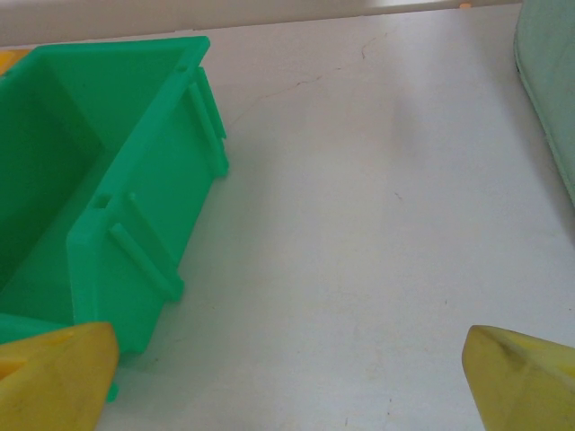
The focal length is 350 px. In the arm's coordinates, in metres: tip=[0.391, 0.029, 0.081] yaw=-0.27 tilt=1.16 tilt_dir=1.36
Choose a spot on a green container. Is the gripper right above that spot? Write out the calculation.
Green container: at (109, 198)
Going straight down, the gripper lands at: (312, 401)
Offset right in the image ≈ -0.071 m
Offset up in the image ≈ 0.056 m
Image right, in the arm's axes = (cos(yaw), sin(yaw)) = (cos(-0.27), sin(-0.27)) = (0.964, -0.267)
Image up, in the arm's axes = (-sin(yaw), cos(yaw)) = (0.267, 0.964)
Move = offset right × image right + offset up × image up = -0.071 × (0.964, -0.267) + 0.056 × (0.267, 0.964) = (-0.053, 0.073) m
Goal = tip + move = (0.391, 0.029) + (-0.053, 0.073) = (0.338, 0.102) m
Distance to move = √((-0.053)² + 0.073²) = 0.090 m
Lined up (within 0.02 m)? 0.090 ≥ 0.02, so no
